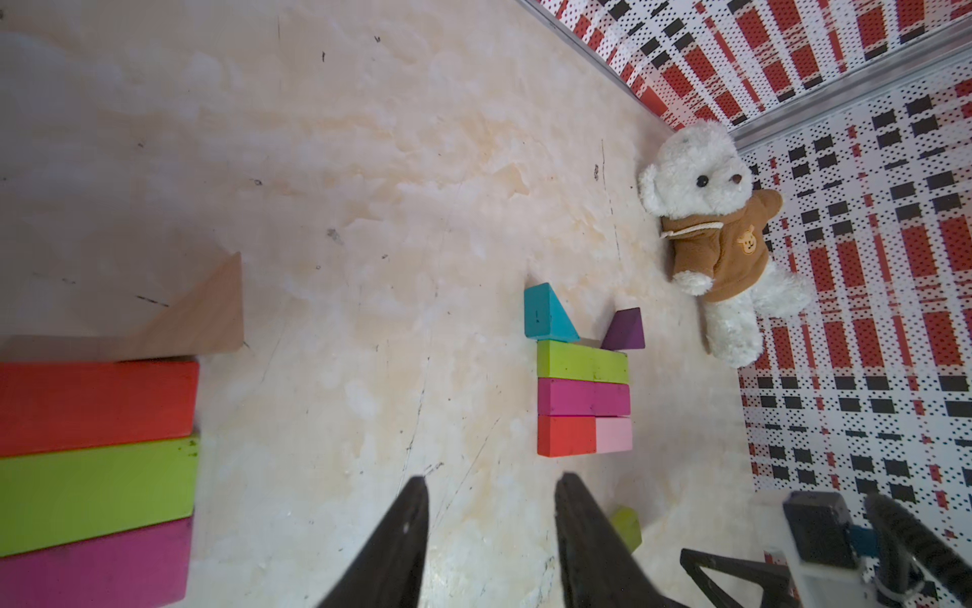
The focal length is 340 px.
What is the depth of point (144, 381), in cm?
13.8
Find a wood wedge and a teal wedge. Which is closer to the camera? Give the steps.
Wood wedge: at (205, 315), depth ≈ 14.2 cm
Teal wedge: at (547, 313), depth ≈ 27.7 cm
Compare the depths: 14.2 < 27.7
Closer: wood wedge
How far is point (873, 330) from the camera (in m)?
0.507
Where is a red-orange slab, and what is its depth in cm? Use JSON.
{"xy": [94, 400], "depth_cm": 12.9}
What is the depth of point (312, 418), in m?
0.186
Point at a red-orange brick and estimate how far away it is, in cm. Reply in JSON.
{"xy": [565, 435], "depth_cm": 28.4}
